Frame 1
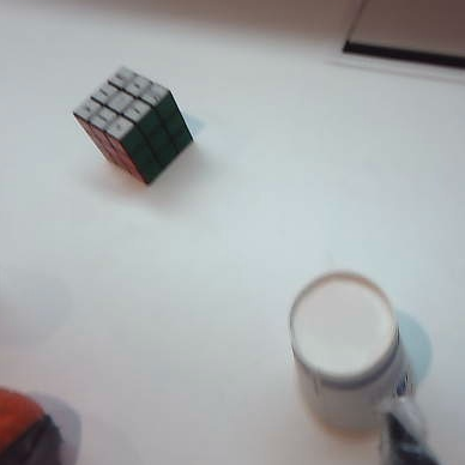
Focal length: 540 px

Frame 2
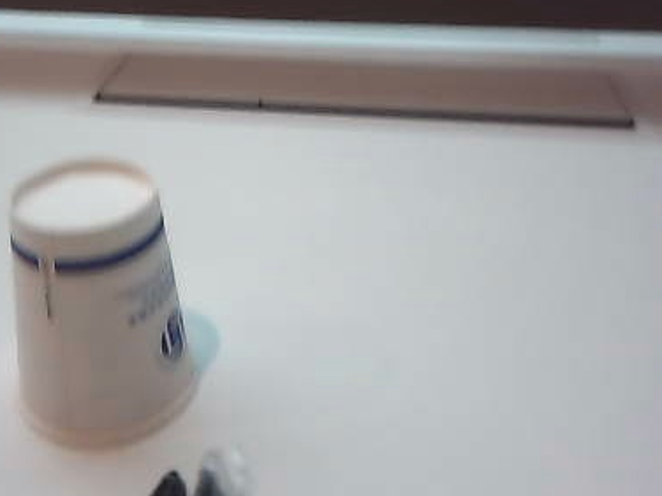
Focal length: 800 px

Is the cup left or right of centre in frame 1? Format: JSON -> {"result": "right"}
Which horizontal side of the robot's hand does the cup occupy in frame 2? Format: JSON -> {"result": "left"}
